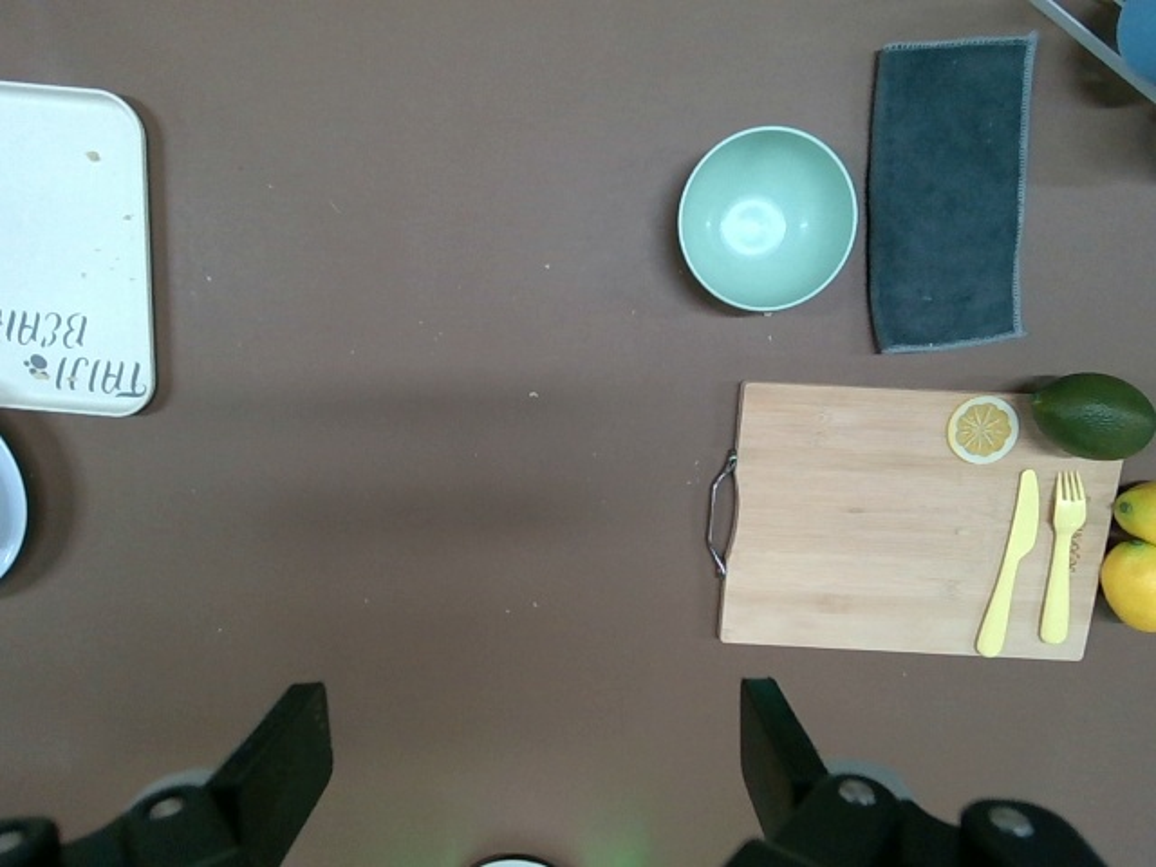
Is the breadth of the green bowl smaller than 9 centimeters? Nope.
